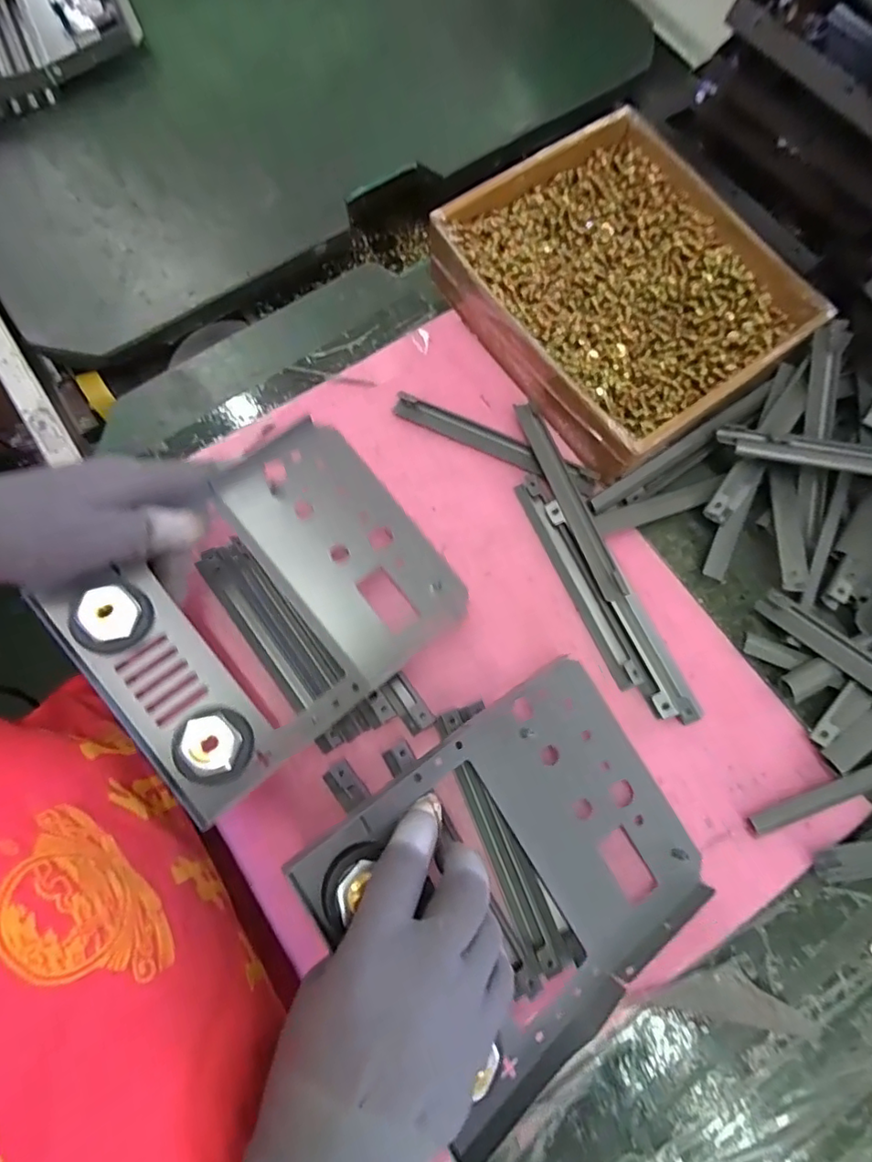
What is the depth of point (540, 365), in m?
0.360
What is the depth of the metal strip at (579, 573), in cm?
35.6
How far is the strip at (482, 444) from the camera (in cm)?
38.0
